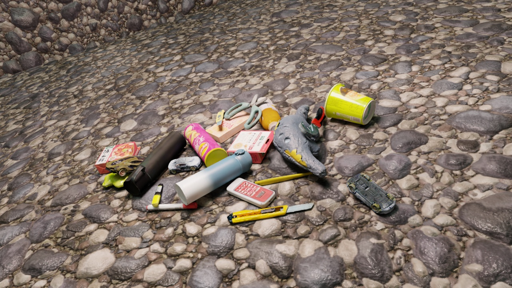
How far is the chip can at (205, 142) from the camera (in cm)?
114.4
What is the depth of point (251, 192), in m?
0.943
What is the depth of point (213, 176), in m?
0.957
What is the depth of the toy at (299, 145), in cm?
104.6
